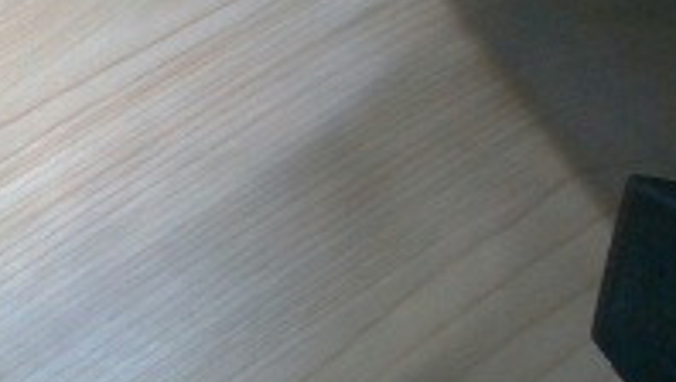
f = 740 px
From the camera, how far is the surface at [11, 189] in mm? Digits only.

167

From where this photo was taken, how far away is the surface at [80, 335] in mm? Digits only.

153

Quick check: how far is the surface at [11, 189] from the surface at [93, 196] in mm? Digits only.

21

the depth at the surface at [93, 196] in mm? Digits only.

166

What's the depth of the surface at [312, 15] in this frame in mm? Digits only.

184

